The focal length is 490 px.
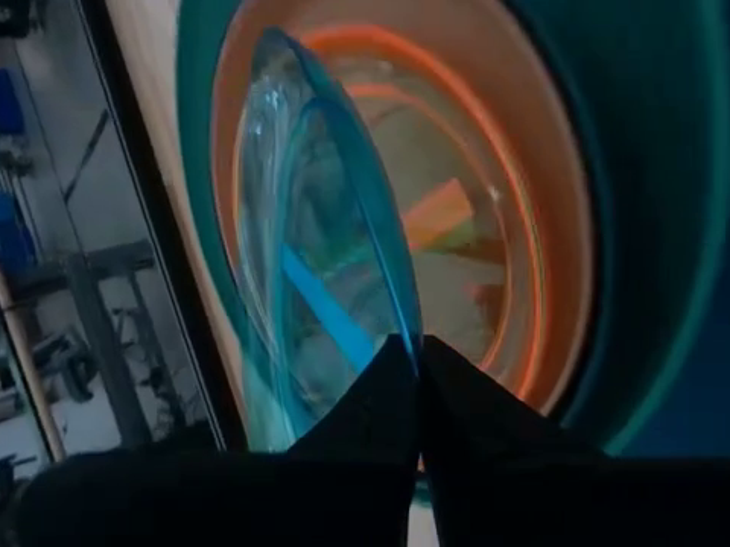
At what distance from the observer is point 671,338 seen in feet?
0.386

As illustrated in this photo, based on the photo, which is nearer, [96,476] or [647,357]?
[96,476]

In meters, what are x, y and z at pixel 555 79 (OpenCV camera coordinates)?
(0.046, -0.046, 0.116)

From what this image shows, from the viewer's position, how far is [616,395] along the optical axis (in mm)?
129

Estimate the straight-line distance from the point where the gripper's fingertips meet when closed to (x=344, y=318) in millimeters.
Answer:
39

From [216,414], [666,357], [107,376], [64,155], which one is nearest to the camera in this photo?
[666,357]

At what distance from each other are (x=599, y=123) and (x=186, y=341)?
14.25 inches

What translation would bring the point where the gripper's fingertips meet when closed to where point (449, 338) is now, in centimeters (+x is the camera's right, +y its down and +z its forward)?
(1.7, 0.2, 6.1)

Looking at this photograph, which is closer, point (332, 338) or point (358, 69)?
point (332, 338)

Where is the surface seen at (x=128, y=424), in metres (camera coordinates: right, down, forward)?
(-1.207, 0.774, 2.522)

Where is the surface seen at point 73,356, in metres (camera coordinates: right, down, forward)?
(-1.542, 0.439, 2.622)

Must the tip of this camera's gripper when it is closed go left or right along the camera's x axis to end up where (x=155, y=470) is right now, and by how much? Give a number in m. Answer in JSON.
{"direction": "left", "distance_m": 0.027}

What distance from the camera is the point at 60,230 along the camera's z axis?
3600mm

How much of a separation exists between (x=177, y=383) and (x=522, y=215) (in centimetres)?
277.6

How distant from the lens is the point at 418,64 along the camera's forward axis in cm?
14.7

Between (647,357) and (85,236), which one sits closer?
(647,357)

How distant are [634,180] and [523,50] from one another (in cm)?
4.1

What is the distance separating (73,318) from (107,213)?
2.801 feet

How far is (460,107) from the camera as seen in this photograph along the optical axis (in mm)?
141

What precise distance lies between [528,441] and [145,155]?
41.7cm

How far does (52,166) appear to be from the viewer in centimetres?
363.0

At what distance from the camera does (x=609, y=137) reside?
0.367 feet

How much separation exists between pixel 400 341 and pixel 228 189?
17.0 centimetres

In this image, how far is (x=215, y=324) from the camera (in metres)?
0.383

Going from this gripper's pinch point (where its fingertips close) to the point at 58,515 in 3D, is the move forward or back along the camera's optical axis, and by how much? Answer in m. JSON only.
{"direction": "back", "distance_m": 0.074}

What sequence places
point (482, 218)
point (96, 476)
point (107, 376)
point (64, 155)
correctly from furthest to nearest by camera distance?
1. point (64, 155)
2. point (107, 376)
3. point (482, 218)
4. point (96, 476)

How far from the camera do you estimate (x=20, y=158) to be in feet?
11.622
